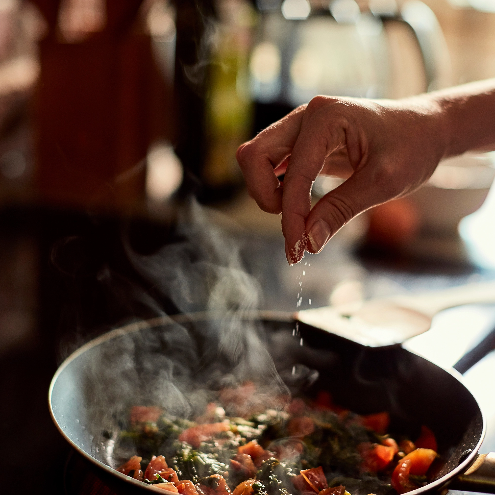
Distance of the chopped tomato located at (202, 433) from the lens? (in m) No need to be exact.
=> The camera is 0.44 m from the chopped tomato located at (202, 433).
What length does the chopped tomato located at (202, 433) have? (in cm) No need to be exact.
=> It comes to about 3 cm.
